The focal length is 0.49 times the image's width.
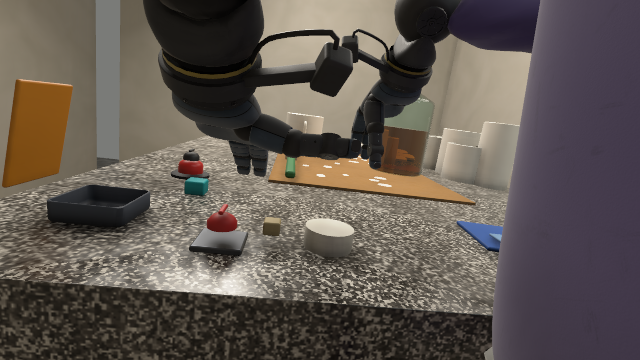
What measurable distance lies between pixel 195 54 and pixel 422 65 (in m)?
0.270

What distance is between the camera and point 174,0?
0.516ft

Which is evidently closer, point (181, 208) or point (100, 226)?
point (100, 226)

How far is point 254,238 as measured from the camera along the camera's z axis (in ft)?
1.410

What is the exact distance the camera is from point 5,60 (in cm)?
198.0

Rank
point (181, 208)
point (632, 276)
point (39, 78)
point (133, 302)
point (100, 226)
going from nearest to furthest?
point (632, 276) < point (133, 302) < point (100, 226) < point (181, 208) < point (39, 78)

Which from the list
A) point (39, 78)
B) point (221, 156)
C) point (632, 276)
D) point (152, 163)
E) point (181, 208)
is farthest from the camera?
point (39, 78)

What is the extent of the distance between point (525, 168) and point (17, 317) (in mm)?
405

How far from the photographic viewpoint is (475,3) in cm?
31.5

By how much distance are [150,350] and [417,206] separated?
57.4cm

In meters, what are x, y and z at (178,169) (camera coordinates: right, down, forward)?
(-0.307, -0.023, 0.697)

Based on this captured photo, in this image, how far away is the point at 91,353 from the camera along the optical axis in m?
0.297

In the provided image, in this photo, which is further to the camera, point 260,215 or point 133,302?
point 260,215

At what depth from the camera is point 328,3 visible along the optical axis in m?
2.728

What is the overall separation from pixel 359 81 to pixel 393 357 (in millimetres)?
2788

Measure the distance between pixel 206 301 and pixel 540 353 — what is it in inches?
10.29

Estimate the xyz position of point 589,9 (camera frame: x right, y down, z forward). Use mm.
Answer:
(93, -59, 111)

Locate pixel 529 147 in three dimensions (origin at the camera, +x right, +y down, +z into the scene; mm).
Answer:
(89, -14, 136)

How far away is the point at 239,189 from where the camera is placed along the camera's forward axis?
66.0 centimetres

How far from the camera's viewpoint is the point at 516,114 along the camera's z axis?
6.594ft

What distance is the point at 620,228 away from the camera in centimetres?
9.2

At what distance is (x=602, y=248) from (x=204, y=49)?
0.193 meters

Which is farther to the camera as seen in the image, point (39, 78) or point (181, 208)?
point (39, 78)
